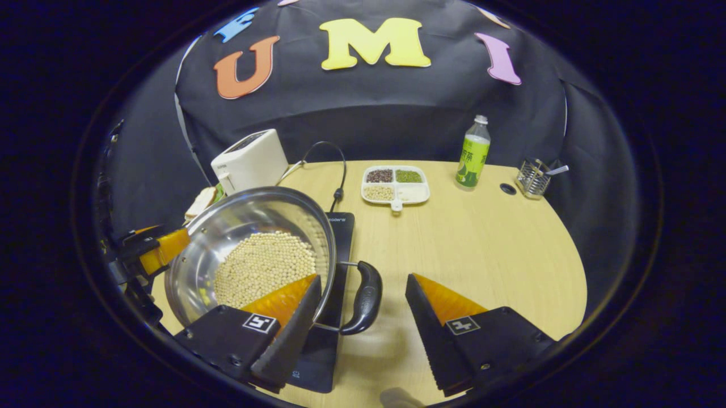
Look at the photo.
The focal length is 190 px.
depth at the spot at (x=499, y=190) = 414 mm.
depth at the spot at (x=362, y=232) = 352 mm.
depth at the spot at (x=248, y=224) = 265 mm.
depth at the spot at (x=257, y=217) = 268 mm.
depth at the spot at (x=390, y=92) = 467 mm.
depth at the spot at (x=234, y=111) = 463 mm.
